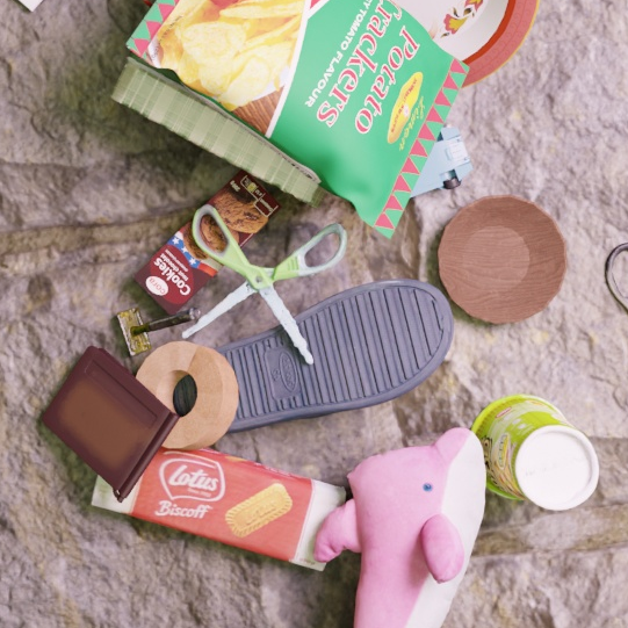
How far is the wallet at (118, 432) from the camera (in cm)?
94.7
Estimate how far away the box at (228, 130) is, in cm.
93.6
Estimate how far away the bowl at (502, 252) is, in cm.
97.3
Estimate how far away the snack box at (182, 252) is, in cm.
97.5
